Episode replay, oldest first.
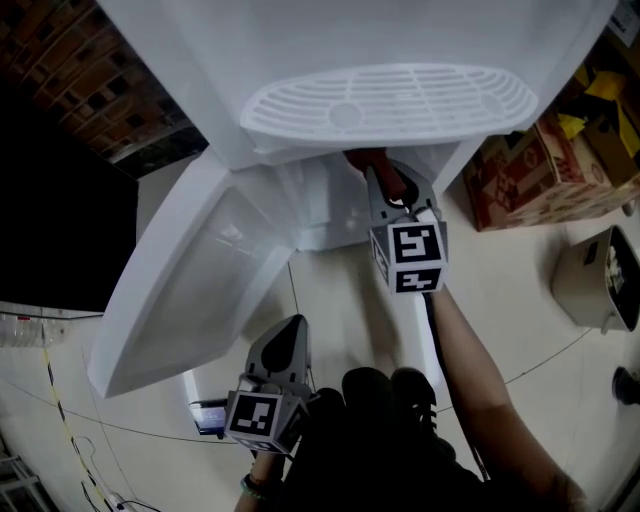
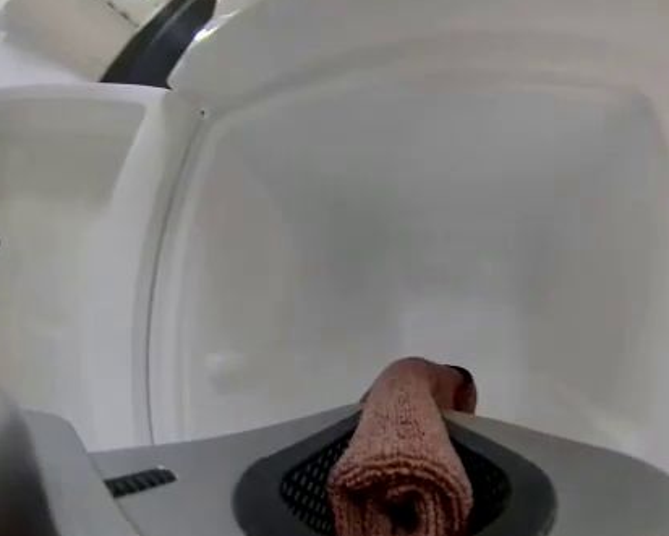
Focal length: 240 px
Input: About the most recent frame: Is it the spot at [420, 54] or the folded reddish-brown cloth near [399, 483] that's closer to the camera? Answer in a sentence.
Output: Of the spot at [420, 54] and the folded reddish-brown cloth near [399, 483], the one in front from the camera's view is the folded reddish-brown cloth near [399, 483].
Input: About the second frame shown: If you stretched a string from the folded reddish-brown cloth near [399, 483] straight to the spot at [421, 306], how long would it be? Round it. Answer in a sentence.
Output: distance from the folded reddish-brown cloth near [399, 483] to the spot at [421, 306] is roughly 20 cm
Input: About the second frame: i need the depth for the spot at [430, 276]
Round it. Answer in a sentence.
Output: In camera coordinates, the spot at [430, 276] has a depth of 22 cm.
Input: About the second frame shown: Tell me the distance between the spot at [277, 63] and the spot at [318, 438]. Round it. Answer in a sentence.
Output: The real-world distance between the spot at [277, 63] and the spot at [318, 438] is approximately 17 cm.
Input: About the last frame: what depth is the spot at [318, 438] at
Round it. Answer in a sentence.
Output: The depth at the spot at [318, 438] is 6 cm.
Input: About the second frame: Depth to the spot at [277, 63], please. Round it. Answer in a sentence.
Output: The spot at [277, 63] sits 12 cm from the camera.
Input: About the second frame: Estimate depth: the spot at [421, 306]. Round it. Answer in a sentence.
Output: The camera sees the spot at [421, 306] at a depth of 22 cm.
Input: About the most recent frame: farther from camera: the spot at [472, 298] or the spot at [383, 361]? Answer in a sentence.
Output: As for the spot at [472, 298] and the spot at [383, 361], the farther away is the spot at [383, 361].
